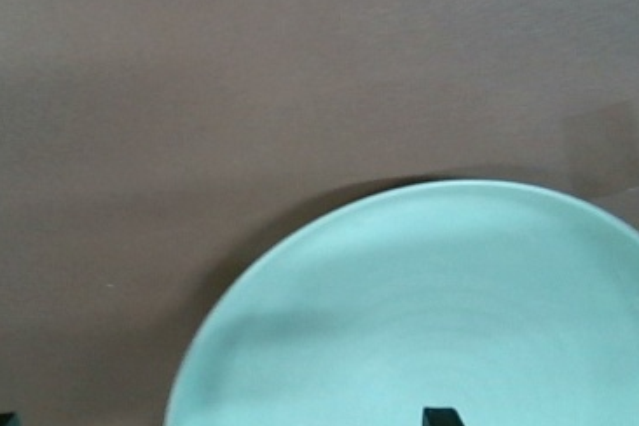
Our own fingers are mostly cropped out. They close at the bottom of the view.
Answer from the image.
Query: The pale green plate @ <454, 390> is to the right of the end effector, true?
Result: yep
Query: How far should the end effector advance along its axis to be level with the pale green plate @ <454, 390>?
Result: Roughly 6.4 centimetres.
